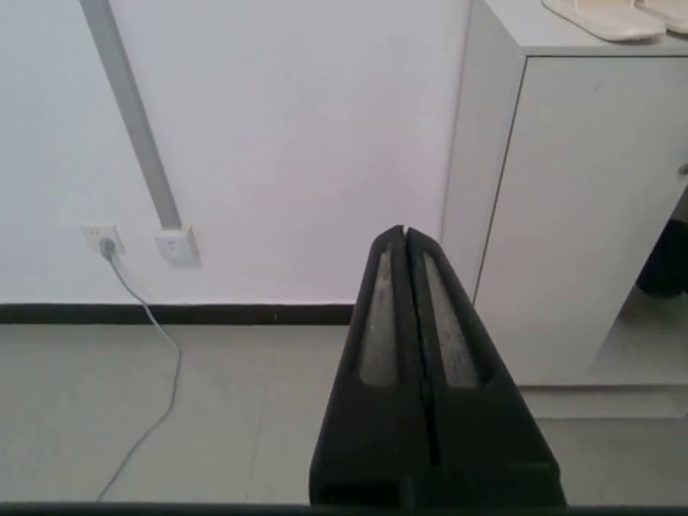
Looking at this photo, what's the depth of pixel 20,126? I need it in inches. 34.3 in
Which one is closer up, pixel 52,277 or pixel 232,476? pixel 232,476
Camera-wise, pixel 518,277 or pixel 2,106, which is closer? pixel 518,277
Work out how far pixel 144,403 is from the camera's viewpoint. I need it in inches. 41.0 in
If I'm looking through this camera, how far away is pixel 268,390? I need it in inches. 41.8 in
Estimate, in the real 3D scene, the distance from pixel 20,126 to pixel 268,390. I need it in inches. 27.7 in
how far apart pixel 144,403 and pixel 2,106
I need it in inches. 25.1 in
